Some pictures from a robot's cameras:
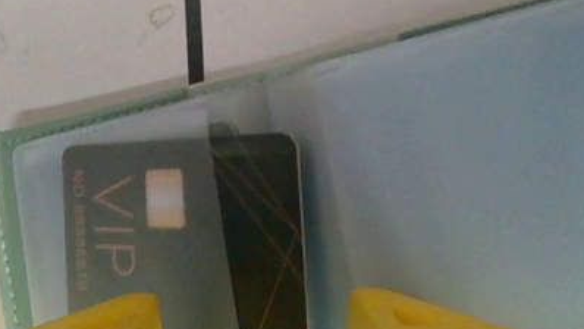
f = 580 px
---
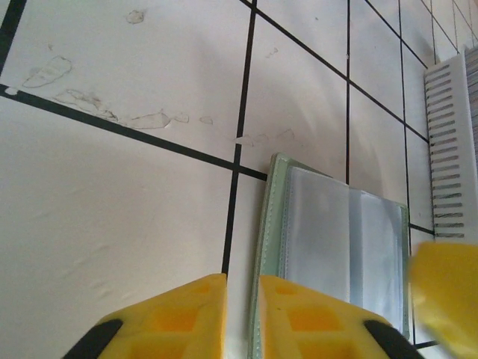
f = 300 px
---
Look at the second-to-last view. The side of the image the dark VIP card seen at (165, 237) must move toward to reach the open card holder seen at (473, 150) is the right.
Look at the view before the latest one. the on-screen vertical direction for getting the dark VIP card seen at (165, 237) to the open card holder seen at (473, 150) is up
